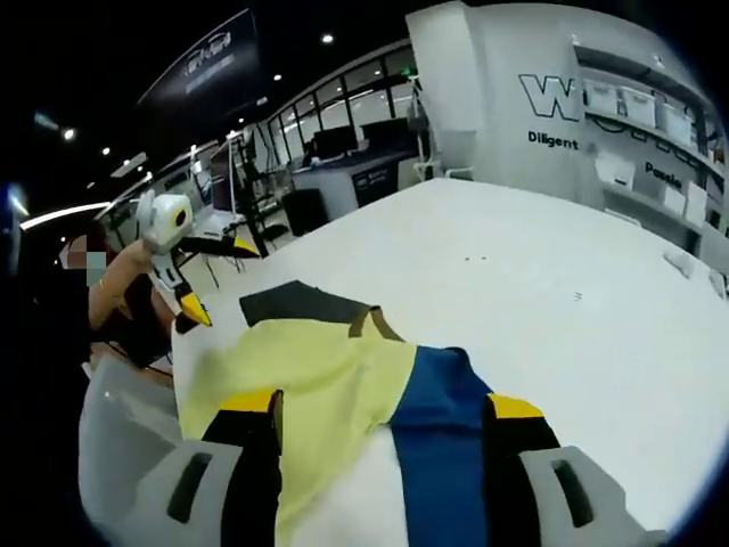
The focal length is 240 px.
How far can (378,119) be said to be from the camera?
3.240 meters

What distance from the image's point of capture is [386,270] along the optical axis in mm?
468

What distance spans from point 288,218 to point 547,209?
109.10 inches

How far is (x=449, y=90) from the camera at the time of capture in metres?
1.716

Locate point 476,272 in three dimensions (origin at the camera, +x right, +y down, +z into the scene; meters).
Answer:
(0.180, -0.023, 0.412)

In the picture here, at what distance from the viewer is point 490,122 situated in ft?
5.922

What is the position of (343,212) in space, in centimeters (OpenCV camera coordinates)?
(-34.8, -74.7, 236.8)

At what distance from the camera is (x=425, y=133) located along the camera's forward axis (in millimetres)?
2121

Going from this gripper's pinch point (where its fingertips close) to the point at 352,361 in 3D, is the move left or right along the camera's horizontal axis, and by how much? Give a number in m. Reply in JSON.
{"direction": "left", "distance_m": 0.044}

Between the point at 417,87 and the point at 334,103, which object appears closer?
the point at 417,87

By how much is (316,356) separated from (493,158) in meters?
2.643

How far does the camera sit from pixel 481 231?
1.748ft

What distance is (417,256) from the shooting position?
0.490m

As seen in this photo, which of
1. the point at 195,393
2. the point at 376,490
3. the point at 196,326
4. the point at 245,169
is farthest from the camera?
the point at 245,169

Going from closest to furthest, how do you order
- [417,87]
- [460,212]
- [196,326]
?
[196,326]
[460,212]
[417,87]

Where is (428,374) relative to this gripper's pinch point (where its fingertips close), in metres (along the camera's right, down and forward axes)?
(0.043, 0.039, 0.111)

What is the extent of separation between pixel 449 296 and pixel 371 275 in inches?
6.30

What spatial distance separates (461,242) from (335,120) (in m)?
4.657

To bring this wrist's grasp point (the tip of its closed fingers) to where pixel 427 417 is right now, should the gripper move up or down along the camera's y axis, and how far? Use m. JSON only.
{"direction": "down", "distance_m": 0.081}

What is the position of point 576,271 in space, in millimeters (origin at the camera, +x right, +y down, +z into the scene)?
(391, -27, 353)

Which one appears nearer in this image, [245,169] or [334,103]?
[245,169]

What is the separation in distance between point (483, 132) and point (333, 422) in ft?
8.259

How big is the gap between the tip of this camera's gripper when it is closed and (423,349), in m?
0.136

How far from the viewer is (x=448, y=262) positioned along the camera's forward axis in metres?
0.454

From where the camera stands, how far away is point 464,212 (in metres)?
0.649

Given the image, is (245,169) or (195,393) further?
(245,169)

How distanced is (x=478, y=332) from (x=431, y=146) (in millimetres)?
2447
